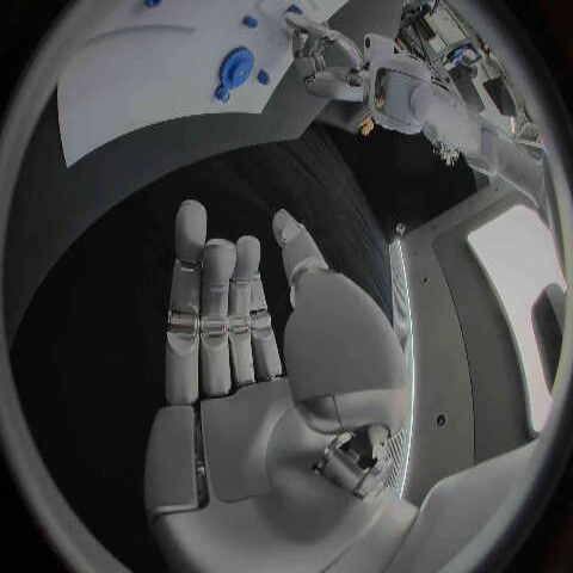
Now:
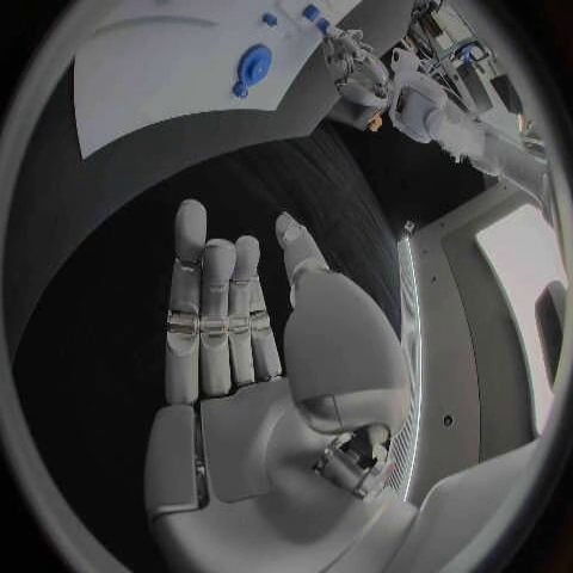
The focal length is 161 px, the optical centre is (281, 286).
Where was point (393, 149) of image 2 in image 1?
[384, 152]
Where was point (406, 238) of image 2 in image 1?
[397, 240]
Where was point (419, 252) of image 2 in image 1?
[410, 254]
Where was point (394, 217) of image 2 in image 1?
[385, 220]
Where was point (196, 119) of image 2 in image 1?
[180, 123]
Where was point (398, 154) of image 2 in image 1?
[389, 157]
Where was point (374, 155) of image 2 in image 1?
[365, 158]
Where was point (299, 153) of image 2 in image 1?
[289, 155]
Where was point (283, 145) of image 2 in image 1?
[273, 147]
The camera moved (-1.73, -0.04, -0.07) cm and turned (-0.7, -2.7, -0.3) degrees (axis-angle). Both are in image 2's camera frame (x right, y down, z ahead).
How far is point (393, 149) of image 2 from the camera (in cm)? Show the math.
Same point in image 1: (384, 152)
Lens distortion: too large to triangulate
Depth by eye ~ 161.9 cm
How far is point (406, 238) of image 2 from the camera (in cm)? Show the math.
Same point in image 1: (397, 240)
Lens distortion: too large to triangulate
Depth by eye ~ 230.4 cm
